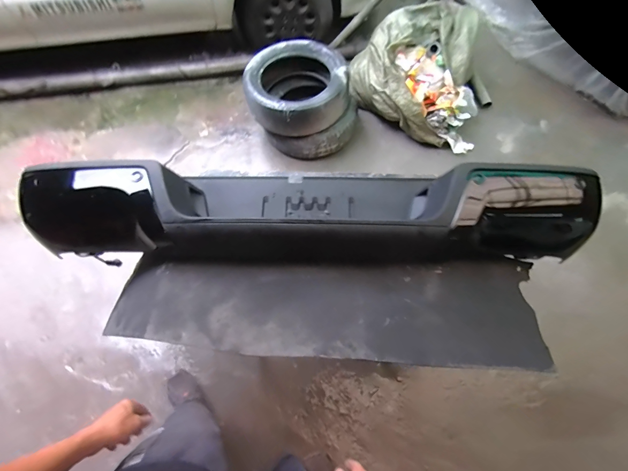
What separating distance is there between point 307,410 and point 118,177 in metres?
1.11

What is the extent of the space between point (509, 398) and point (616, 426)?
378 millimetres

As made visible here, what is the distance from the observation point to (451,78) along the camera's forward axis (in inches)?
68.75

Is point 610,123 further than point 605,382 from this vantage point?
Yes

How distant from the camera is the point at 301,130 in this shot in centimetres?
155.0

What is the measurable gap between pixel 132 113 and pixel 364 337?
195.5cm

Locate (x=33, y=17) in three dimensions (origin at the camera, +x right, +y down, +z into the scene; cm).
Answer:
(-146.8, -114.2, 161.8)

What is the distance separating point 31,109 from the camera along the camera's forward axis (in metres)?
1.94

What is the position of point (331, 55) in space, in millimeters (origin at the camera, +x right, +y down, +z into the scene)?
(91, -955, 1636)

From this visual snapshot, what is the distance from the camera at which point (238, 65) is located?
2.03 m

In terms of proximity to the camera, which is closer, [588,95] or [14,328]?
[14,328]

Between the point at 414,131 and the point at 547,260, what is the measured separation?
94.1cm

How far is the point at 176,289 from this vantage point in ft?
2.72

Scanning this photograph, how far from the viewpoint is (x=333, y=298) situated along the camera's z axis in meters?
0.82

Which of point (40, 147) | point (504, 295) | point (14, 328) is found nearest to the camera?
point (504, 295)

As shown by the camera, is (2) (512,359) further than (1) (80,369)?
No

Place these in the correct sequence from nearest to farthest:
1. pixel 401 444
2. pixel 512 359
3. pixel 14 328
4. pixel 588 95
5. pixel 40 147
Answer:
pixel 512 359
pixel 401 444
pixel 14 328
pixel 40 147
pixel 588 95

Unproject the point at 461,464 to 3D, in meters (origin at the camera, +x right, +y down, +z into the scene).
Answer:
(0.548, 0.854, 1.149)

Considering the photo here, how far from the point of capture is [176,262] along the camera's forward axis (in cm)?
85.8

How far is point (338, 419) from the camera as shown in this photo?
4.004 feet

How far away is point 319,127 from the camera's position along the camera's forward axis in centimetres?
157.1

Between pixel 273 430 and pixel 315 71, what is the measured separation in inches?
71.16

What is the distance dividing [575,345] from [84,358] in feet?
6.84
